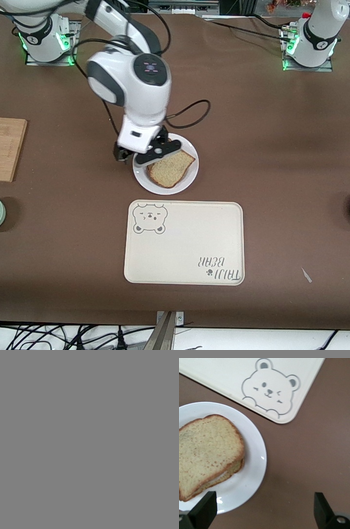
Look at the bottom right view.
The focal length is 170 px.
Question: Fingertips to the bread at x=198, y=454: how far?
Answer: Approximately 18.9 centimeters.

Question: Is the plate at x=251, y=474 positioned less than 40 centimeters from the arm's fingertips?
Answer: Yes.

